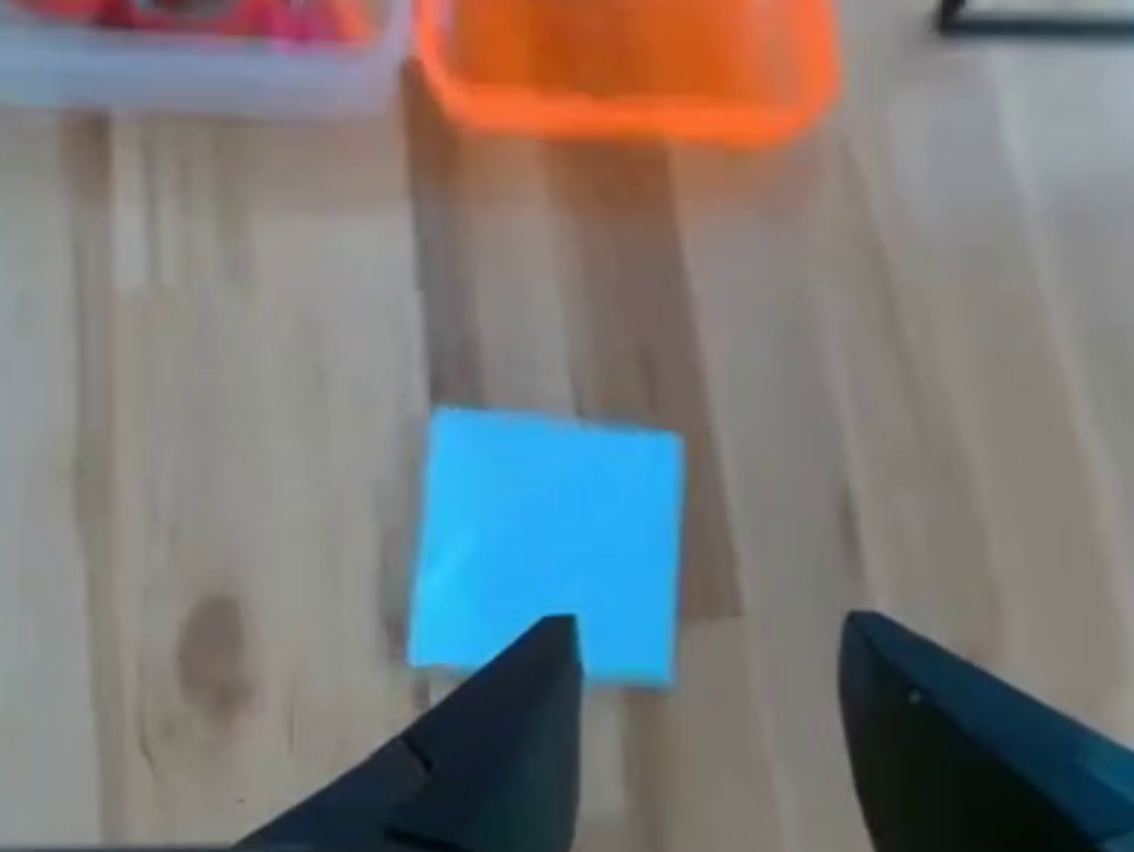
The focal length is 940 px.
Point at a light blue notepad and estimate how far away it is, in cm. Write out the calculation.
Position in the image: (548, 536)
Endpoints: (416, 550), (679, 570)
Apparent size = √((679 - 416)² + (570 - 550)²) = 264 px
Physical size ≈ 7.8 cm
Distance from the camera = focal length × physical size / apparent size = 940 × 7.8 / 264 = 27.8 cm
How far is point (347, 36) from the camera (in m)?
0.29
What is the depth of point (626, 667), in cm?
27.5
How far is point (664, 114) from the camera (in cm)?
30.0
